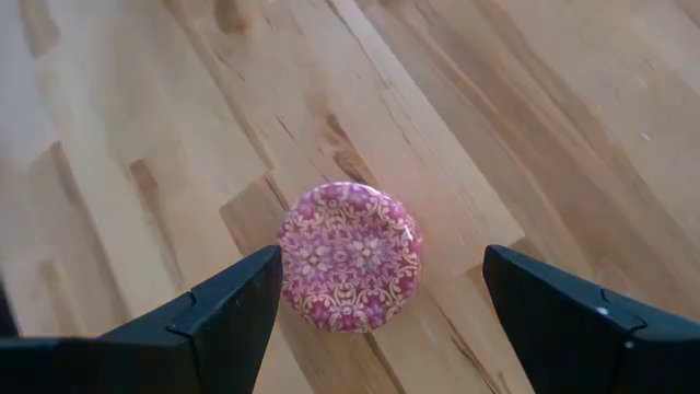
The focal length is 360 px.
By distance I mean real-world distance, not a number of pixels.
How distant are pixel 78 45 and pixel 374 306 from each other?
0.936ft

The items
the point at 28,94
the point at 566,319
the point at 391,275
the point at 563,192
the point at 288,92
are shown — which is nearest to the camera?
the point at 566,319

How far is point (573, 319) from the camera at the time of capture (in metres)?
0.07

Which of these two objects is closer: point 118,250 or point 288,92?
point 288,92

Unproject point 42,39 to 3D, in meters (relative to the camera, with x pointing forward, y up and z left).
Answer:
(0.266, 0.120, 0.239)

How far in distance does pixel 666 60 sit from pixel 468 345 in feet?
0.50

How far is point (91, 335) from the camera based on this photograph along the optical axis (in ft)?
0.77

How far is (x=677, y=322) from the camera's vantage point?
0.201 feet

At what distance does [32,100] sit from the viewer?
0.27 metres

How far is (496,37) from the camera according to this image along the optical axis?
172mm

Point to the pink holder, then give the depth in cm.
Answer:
(349,271), 14.2 cm

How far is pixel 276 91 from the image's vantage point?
20.5 centimetres

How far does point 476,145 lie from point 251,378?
139 mm

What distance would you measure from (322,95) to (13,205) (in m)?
0.26

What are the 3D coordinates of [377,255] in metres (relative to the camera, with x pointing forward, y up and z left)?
(0.139, -0.022, -0.008)

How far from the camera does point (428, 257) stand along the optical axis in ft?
0.58

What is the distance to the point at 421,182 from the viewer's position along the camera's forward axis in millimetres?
179

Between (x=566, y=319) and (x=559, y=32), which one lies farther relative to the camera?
(x=559, y=32)
